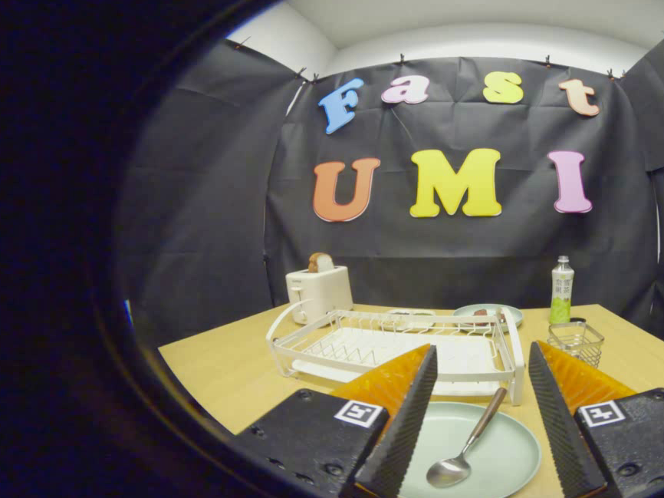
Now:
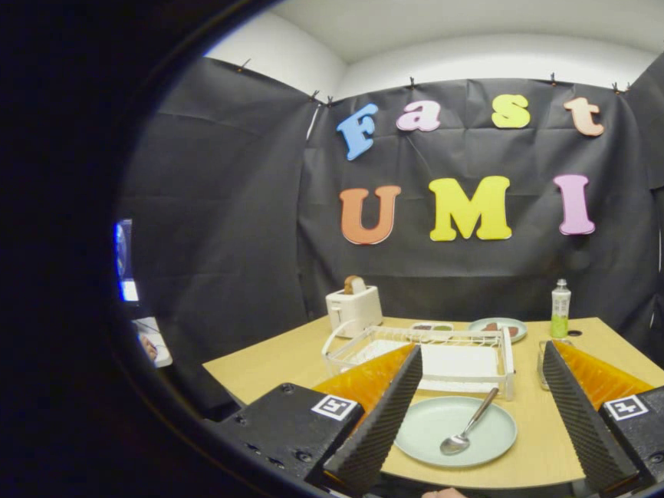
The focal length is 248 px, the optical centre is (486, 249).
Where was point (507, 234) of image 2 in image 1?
[496, 210]
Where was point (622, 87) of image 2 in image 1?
[617, 73]
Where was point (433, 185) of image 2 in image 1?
[416, 156]
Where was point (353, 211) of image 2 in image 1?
[327, 185]
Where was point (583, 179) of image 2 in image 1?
[579, 156]
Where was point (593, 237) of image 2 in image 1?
[590, 217]
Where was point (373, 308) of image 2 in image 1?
[341, 290]
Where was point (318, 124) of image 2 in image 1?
[300, 100]
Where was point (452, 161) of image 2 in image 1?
[439, 133]
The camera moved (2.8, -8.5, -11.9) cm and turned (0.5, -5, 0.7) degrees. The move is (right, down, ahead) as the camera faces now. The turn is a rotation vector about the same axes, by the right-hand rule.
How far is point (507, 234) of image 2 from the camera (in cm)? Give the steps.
Same point in image 1: (496, 210)
Lens distortion: too large to triangulate
Estimated depth: about 103.0 cm
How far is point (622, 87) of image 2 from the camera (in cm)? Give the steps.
Same point in image 1: (617, 73)
Lens distortion: too large to triangulate
Estimated depth: about 99.8 cm
